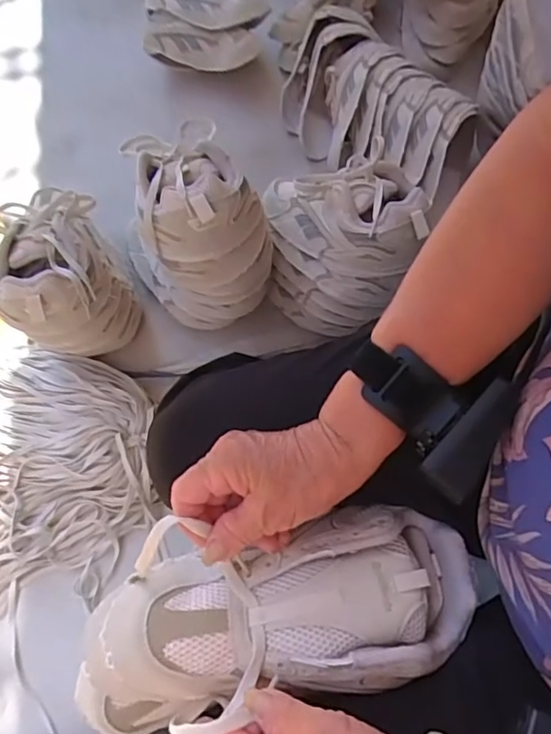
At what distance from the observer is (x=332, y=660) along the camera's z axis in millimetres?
321

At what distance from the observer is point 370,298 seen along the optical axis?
2.191 feet

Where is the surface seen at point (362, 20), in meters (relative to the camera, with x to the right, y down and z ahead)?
(0.156, -0.619, 0.991)

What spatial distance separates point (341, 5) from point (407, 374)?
0.943 m

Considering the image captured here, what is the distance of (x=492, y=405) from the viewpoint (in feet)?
1.011

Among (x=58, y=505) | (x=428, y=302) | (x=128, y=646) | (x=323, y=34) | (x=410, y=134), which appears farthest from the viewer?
(x=323, y=34)

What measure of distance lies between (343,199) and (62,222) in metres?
0.317

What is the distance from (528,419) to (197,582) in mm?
229

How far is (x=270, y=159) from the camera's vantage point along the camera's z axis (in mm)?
1044

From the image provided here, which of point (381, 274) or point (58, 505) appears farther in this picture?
point (58, 505)

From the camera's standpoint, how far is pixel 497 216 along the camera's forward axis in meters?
0.277

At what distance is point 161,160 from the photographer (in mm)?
598

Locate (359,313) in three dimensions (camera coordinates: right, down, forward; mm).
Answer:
(106, -68, 705)

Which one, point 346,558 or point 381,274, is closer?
point 346,558

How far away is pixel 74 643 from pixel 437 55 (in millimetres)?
1100

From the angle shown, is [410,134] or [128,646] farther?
[410,134]

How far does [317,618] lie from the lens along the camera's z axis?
33.1cm

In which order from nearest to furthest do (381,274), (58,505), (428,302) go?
(428,302) → (381,274) → (58,505)

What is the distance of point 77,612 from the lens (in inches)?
27.34

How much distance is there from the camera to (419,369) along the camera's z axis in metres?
0.296

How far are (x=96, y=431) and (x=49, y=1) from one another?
923 mm

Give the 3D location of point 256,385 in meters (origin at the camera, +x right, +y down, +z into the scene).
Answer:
(-0.014, 0.014, 0.422)

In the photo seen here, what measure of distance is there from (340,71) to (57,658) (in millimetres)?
950
